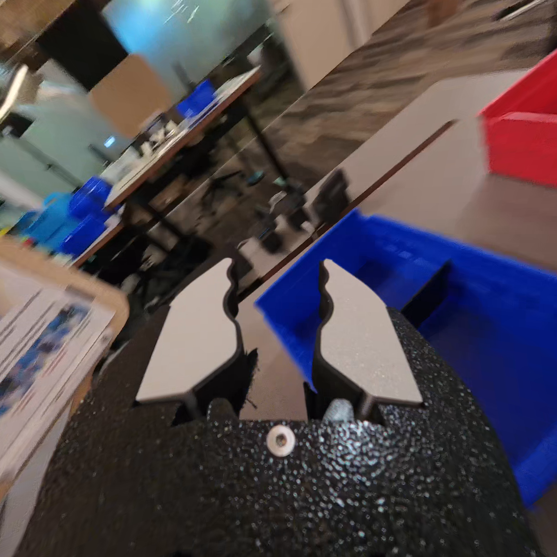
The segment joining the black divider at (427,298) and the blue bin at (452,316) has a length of 0.05m.
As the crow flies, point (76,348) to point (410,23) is 4.66m.
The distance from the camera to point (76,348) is 0.37m.
